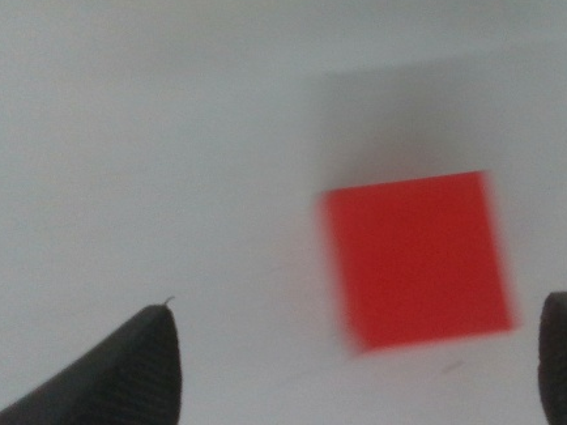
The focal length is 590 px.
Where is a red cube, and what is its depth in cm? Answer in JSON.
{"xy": [417, 258], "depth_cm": 18.6}
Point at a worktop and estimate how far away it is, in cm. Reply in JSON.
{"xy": [122, 151], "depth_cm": 22.3}
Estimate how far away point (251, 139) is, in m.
0.23
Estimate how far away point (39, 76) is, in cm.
22.3
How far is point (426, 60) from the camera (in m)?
0.24
